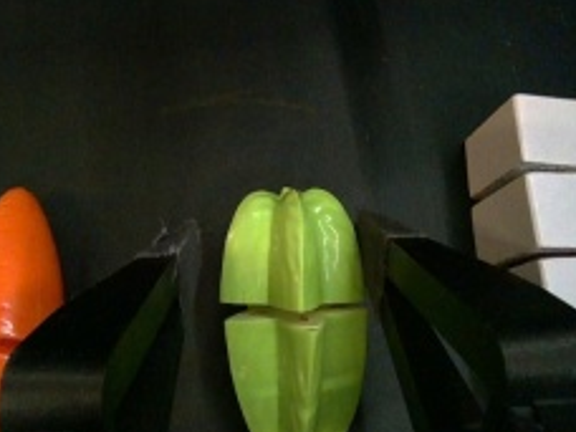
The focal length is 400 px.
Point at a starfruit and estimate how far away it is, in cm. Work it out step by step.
Position in the image: (296, 354)
Endpoints: (229, 338), (365, 327)
Span in pixels = sqrt((365 - 229)**2 + (338 - 327)**2) = 136 px
Real span ~ 4.4 cm
Depth = focal length * real span / span in pixels = 400 * 4.4 / 136 = 12.9 cm
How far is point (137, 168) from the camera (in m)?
0.167
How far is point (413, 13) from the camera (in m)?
0.199
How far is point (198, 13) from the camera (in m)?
0.188
